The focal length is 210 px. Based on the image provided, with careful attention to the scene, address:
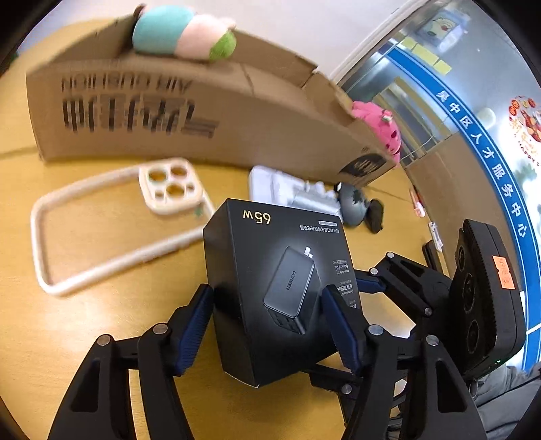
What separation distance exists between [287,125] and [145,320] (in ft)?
0.623

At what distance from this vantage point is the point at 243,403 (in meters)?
0.114

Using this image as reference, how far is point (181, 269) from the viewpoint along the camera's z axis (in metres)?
0.138

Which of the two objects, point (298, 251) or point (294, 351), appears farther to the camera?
point (298, 251)

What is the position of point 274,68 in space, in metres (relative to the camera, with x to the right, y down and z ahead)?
(0.014, -0.365, 0.357)

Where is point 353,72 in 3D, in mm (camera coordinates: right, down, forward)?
(468, -877, 809)

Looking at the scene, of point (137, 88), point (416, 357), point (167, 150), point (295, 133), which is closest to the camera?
point (416, 357)

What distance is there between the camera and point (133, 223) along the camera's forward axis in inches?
5.14

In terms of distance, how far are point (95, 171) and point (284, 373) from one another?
0.661 ft

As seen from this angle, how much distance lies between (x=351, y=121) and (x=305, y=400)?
1.408ft

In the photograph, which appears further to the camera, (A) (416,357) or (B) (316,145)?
(B) (316,145)

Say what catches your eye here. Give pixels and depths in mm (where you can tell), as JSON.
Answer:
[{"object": "black charger box", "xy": [281, 288], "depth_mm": 111}, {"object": "counter", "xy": [90, 313]}]

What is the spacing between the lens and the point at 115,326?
0.317 ft

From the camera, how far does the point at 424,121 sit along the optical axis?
622 mm

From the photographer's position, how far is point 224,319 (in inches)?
4.35

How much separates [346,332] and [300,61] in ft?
1.688

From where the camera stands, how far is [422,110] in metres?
0.613

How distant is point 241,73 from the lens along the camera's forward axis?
0.322m
